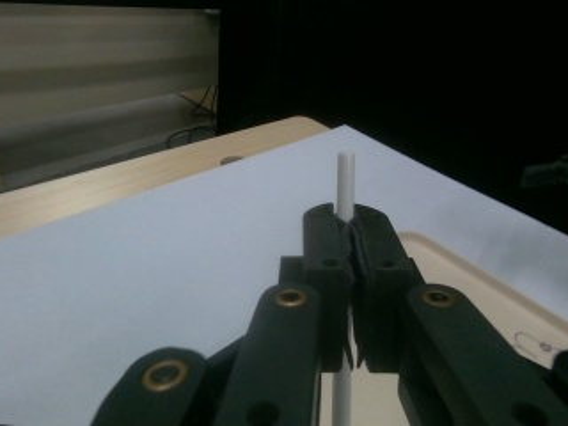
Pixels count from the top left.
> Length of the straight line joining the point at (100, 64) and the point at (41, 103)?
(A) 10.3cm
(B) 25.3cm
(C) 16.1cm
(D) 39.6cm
B
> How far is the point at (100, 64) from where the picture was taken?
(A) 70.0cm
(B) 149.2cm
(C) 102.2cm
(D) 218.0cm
B
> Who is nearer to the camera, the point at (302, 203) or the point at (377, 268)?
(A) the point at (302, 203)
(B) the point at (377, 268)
B
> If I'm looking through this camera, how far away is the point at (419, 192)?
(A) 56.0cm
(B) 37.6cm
A
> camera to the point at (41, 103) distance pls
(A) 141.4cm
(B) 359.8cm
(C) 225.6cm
A
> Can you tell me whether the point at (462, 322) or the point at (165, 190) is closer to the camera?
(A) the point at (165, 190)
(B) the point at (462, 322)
B
